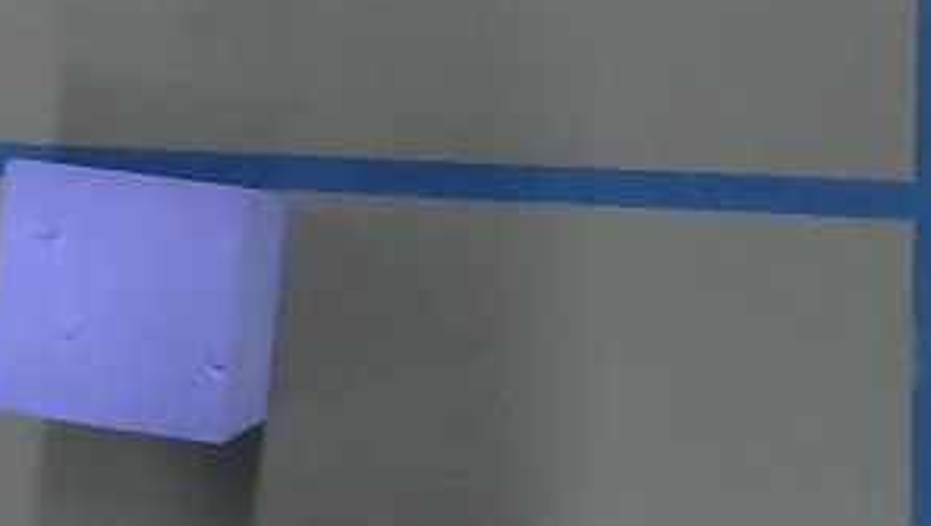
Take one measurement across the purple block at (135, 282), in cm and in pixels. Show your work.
True span ≈ 6.3 cm
Endpoints: (116, 429), (150, 176)
Apparent span = √((150 - 116)² + (429 - 176)²) = 255 px
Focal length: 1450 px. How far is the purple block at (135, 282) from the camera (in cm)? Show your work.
Depth = focal length × true span / apparent span = 1450 × 6.3 / 255 = 35.8 cm
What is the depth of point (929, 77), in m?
0.400
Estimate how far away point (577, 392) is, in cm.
40.4
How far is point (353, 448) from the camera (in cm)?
41.0
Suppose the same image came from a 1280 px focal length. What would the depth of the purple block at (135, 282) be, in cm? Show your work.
Depth = focal length × true span / apparent span = 1280 × 6.3 / 255 = 31.6 cm
